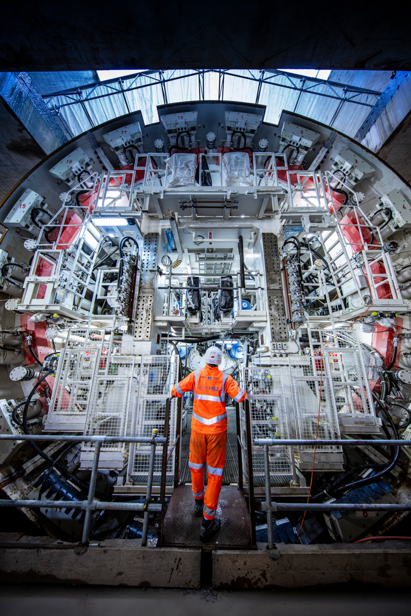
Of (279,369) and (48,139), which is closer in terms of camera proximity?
(279,369)

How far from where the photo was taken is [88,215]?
547cm

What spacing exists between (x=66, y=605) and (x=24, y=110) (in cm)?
892

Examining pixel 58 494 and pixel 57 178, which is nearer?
pixel 58 494

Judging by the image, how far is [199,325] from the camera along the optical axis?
6008 mm

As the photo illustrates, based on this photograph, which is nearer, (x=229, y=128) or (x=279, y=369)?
(x=279, y=369)

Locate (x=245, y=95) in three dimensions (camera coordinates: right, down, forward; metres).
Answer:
(1.43, -7.63, 8.15)

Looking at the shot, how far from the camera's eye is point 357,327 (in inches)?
262

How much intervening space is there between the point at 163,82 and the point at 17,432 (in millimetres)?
9842

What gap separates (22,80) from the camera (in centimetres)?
561

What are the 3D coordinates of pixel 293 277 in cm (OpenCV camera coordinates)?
(198, -70, 512)

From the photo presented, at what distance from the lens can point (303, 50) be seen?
262 cm

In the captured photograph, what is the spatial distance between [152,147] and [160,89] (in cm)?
337

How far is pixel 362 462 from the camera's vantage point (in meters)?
4.99

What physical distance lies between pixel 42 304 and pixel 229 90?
953 centimetres

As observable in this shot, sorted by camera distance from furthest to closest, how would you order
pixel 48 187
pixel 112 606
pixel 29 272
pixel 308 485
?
pixel 48 187 → pixel 29 272 → pixel 308 485 → pixel 112 606

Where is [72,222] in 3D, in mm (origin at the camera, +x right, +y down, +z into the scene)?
(-3746, -2430, 6398)

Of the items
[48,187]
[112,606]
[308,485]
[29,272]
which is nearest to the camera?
[112,606]

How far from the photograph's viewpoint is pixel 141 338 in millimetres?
5055

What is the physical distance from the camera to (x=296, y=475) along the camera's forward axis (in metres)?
3.84

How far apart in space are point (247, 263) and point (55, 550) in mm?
7991

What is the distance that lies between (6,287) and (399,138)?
10391 mm

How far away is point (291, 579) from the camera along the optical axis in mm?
1804
